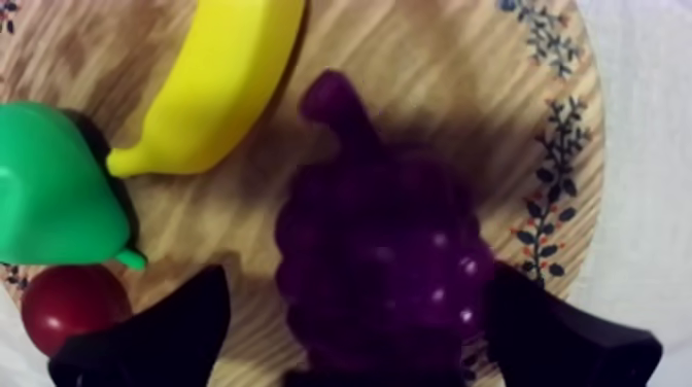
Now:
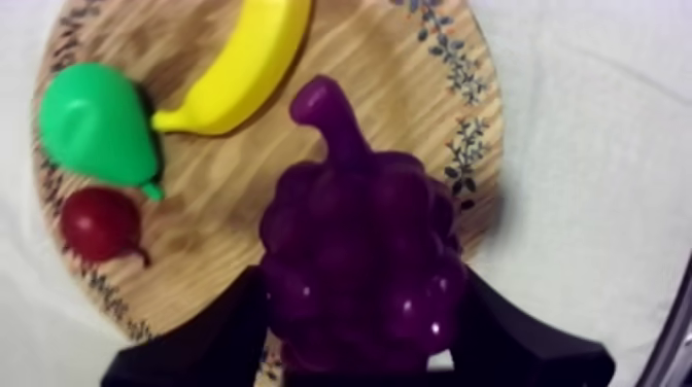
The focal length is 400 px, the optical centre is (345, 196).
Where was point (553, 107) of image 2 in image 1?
[647, 69]
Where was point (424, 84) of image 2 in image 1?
[497, 55]
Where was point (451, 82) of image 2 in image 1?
[533, 49]
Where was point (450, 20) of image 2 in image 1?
out of view
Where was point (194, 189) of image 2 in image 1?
[185, 246]
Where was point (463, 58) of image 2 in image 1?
[544, 12]
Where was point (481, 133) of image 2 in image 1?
[578, 116]
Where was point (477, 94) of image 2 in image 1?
[568, 62]
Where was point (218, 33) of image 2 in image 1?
[176, 22]
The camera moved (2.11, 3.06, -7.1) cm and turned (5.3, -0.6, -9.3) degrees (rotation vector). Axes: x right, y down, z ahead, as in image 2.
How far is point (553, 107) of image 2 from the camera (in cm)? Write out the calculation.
In image 1: (647, 69)
Lens distortion: too large to triangulate
Estimated depth ≈ 20.7 cm
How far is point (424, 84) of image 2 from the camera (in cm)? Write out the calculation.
In image 1: (497, 55)
Lens distortion: too large to triangulate
Estimated depth ≈ 20.6 cm
